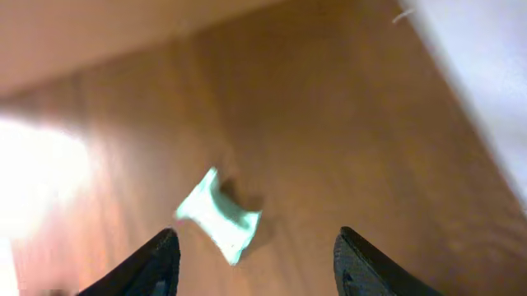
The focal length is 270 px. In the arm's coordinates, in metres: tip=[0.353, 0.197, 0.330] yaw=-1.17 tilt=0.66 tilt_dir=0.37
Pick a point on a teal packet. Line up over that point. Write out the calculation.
Teal packet: pixel (218, 215)
Where the gripper would land: (257, 214)
Offset right in the image ~ -0.055 m
Offset up in the image ~ -0.003 m
Image right, in the arm's axes = (cos(yaw), sin(yaw)) = (cos(-1.17), sin(-1.17)) = (0.390, -0.921)
Image up, in the arm's axes = (-sin(yaw), cos(yaw)) = (0.921, 0.390)
Move = offset right * image right + offset up * image up = -0.055 * (0.390, -0.921) + (-0.003) * (0.921, 0.390) = (-0.024, 0.049) m
Goal = tip + move = (0.353, 0.197) + (-0.024, 0.049) = (0.329, 0.246) m
Length of the move = sqrt((-0.024)**2 + 0.049**2) = 0.055 m
Lined up to begin with (within 0.02 m)? 0.055 >= 0.02, so no
